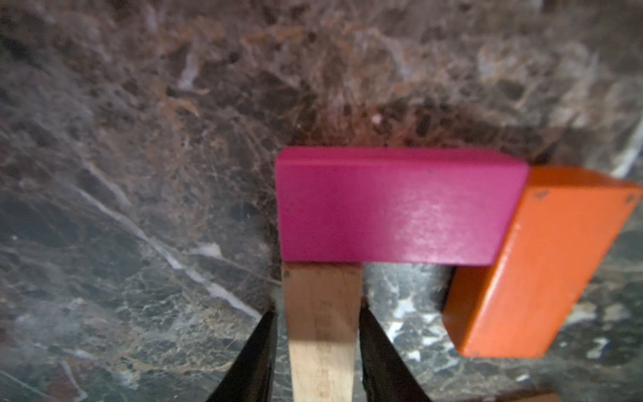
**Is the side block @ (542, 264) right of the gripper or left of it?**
right

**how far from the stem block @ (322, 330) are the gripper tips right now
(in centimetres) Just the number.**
1.9

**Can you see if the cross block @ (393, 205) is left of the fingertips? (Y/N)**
N

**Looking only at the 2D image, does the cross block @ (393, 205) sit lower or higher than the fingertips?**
higher

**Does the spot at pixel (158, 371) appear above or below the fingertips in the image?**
below

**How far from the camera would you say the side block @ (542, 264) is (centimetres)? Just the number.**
6.3

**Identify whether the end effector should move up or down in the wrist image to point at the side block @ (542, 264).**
up

